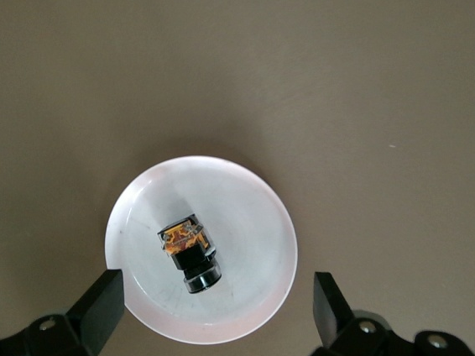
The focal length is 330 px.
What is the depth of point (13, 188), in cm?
33.1
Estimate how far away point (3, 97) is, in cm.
32.4
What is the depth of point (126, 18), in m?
0.311
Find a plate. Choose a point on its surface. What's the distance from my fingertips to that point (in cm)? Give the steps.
Where the fingertips would meet: pixel (221, 280), depth ≈ 16.4 cm
Plate: pixel (243, 215), depth ≈ 31.3 cm
Forward = object depth - fingertip depth = 31.3 - 16.4 = 14.9 cm
Right of the fingertips ≈ 1.2 cm
Down from the fingertips ≈ -0.8 cm
Distance = sqrt(forward^2 + right^2 + down^2) = sqrt(14.9^2 + 1.2^2 + (-0.8)^2) = 15.0 cm
